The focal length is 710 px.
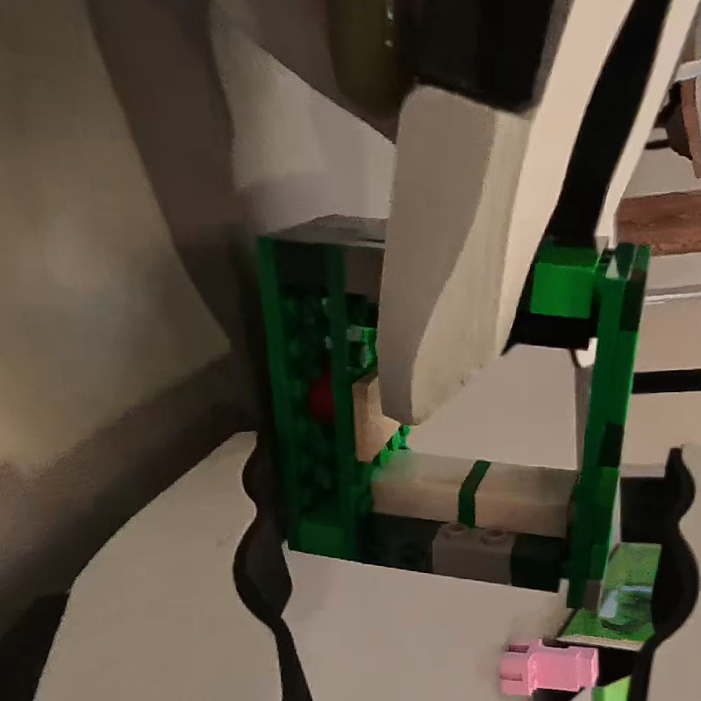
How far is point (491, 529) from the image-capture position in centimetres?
13.2

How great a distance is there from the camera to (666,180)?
11.170 ft

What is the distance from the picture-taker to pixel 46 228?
11.4 centimetres

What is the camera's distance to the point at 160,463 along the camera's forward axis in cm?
12.6

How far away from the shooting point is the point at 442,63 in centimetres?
8.6

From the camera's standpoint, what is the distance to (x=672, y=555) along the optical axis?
0.09 metres

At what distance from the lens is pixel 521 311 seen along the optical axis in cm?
12.3
